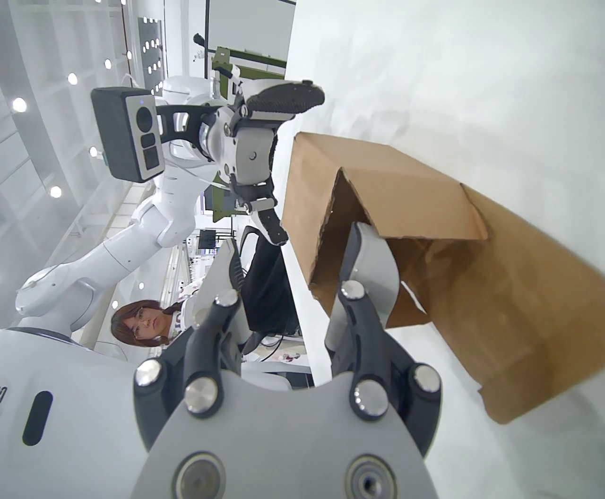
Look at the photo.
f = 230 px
[request] Point to the carton.
[reply] <425, 198>
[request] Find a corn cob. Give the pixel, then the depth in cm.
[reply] Corn cob not found.
